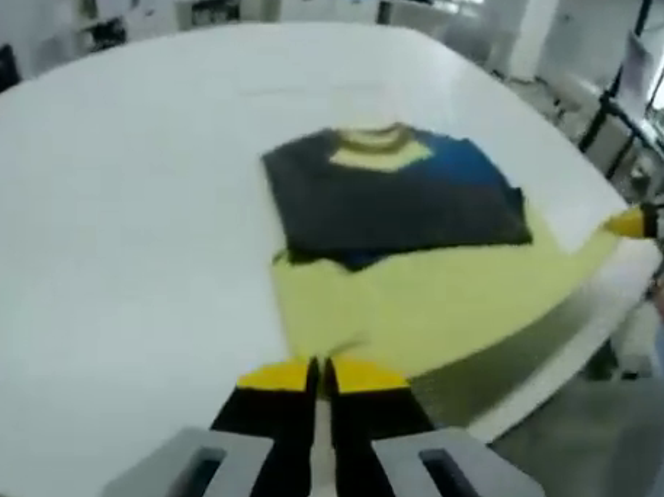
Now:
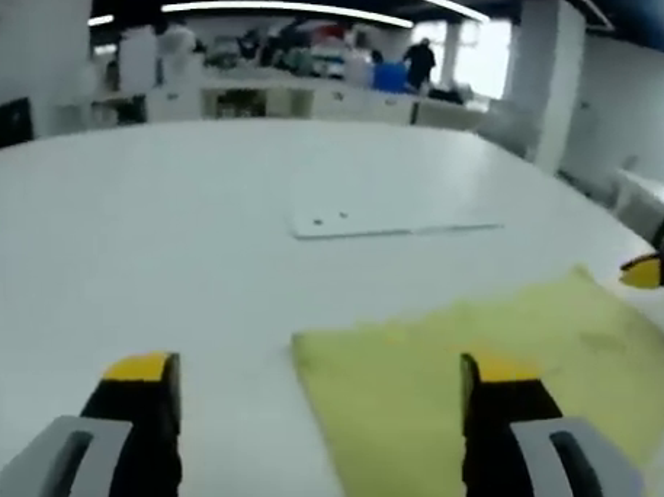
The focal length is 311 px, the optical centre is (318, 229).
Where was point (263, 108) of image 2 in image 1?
[237, 10]
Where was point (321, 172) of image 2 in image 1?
[264, 61]
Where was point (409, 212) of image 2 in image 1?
[316, 81]
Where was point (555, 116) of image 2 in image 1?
[533, 25]
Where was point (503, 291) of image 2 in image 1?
[361, 120]
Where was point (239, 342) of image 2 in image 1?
[204, 140]
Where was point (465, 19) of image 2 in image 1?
out of view
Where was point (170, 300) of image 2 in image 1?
[171, 130]
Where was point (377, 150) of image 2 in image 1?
[313, 43]
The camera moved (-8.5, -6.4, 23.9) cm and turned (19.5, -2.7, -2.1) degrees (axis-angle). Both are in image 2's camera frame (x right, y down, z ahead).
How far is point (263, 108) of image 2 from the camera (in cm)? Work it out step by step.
In image 1: (237, 10)
Lens distortion: too large to triangulate
Depth ≈ 422.8 cm
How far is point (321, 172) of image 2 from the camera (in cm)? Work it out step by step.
In image 1: (264, 61)
Lens distortion: too large to triangulate
Depth ≈ 48.7 cm
